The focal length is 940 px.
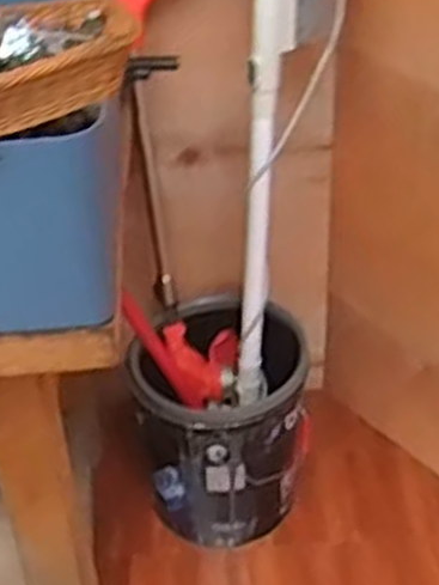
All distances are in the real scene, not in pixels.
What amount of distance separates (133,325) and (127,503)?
1.261 feet

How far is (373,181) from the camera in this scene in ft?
5.15

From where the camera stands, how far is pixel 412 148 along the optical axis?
1.48m

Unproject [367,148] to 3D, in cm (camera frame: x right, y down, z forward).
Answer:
(24.2, -23.6, 154.4)

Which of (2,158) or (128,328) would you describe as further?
(128,328)

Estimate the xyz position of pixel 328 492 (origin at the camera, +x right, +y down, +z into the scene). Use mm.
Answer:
(201, 370, 1803)

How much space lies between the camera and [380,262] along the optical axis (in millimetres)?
1660

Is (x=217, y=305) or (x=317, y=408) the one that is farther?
(x=317, y=408)

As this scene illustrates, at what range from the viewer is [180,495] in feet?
5.43

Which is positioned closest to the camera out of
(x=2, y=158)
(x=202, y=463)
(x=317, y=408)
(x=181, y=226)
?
(x=2, y=158)

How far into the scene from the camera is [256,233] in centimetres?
148.4

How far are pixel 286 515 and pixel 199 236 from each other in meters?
0.53

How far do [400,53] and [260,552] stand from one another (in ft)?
2.95

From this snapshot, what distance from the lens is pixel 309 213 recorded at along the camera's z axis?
1.72 m

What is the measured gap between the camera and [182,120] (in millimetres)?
1579

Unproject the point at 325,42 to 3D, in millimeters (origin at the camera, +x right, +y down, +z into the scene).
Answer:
(156, -366, 1369)

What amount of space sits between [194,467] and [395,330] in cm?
44.6

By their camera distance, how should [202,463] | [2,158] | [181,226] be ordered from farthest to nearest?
1. [181,226]
2. [202,463]
3. [2,158]

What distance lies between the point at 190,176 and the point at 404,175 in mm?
373

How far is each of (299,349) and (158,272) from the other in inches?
10.90

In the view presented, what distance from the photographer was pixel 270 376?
1663 millimetres

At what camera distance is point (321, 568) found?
1676 mm

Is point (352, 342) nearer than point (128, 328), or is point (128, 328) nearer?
point (128, 328)
